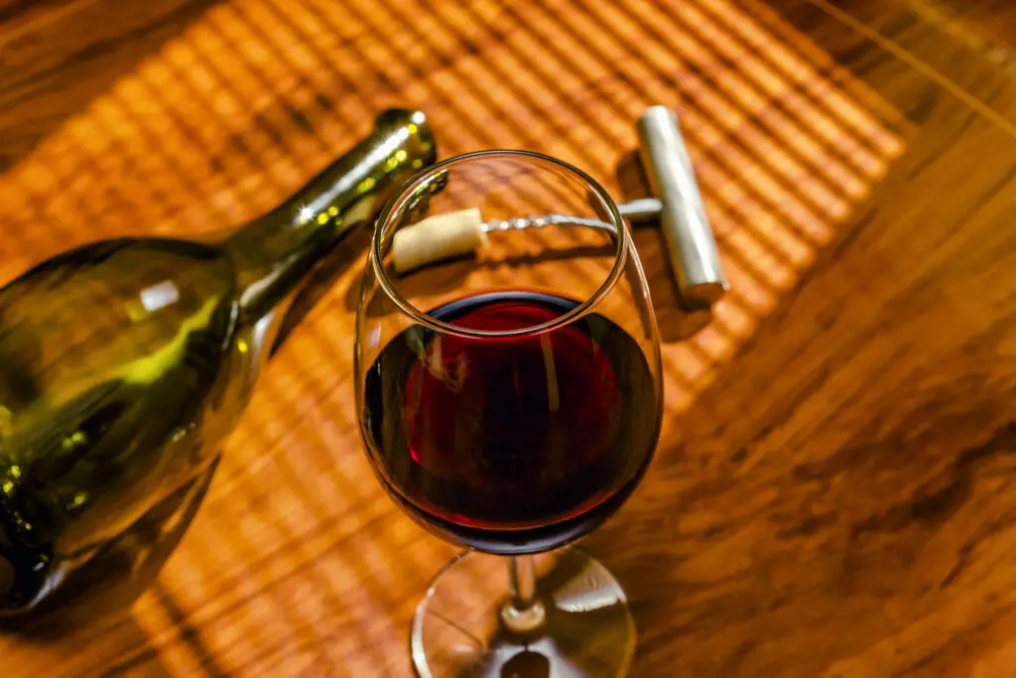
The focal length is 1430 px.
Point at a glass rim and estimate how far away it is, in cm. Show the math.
Position in the image: (500, 333)
Endpoints: (370, 253), (628, 245)
Span in the image = √((628 − 370)² + (253 − 245)²) = 258 px
Actual span ≈ 6.8 cm
Depth = focal length × actual span ÷ span in the image = 1430 × 6.8 ÷ 258 = 37.7 cm
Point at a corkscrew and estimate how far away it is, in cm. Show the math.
Position in the image: (664, 206)
Endpoints: (395, 240), (703, 206)
Span in the image = √((703 − 395)² + (240 − 206)²) = 310 px
Actual span ≈ 11.7 cm
Depth = focal length × actual span ÷ span in the image = 1430 × 11.7 ÷ 310 = 54.0 cm
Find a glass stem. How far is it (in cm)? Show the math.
Position in the image: (522, 598)
Endpoints: (521, 556), (524, 632)
Span in the image = √((524 − 521)² + (632 − 556)²) = 76 px
Actual span ≈ 2.6 cm
Depth = focal length × actual span ÷ span in the image = 1430 × 2.6 ÷ 76 = 48.9 cm
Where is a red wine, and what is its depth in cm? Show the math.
Position in the image: (512, 422)
Endpoints: (364, 428), (659, 418)
Span in the image = √((659 − 364)² + (428 − 418)²) = 295 px
Actual span ≈ 8.3 cm
Depth = focal length × actual span ÷ span in the image = 1430 × 8.3 ÷ 295 = 40.2 cm
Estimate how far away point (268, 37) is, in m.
0.636
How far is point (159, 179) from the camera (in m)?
0.580
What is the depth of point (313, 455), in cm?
50.9
